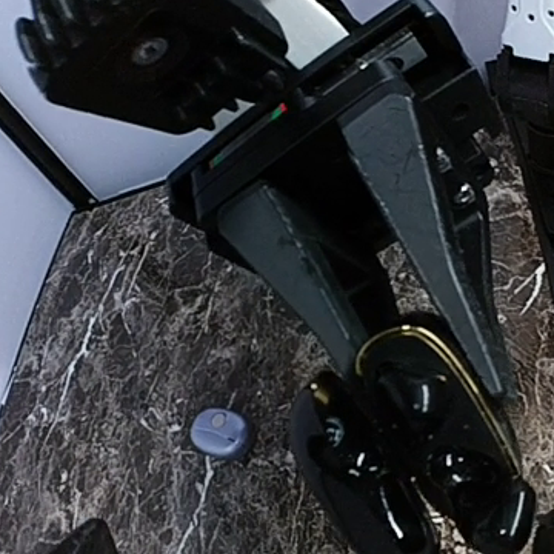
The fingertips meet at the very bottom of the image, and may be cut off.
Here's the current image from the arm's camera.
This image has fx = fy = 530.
Q: how far forward along the gripper's axis is the glossy dark earbud located at column 374, row 505 relative to the finger tips
A rough figure will do.
A: 0.01 m
Q: Across and up/down, how far is the glossy dark earbud located at column 374, row 505 from where the TCP is pointing? A rough figure will do.
A: right: 0.01 m, up: 0.00 m
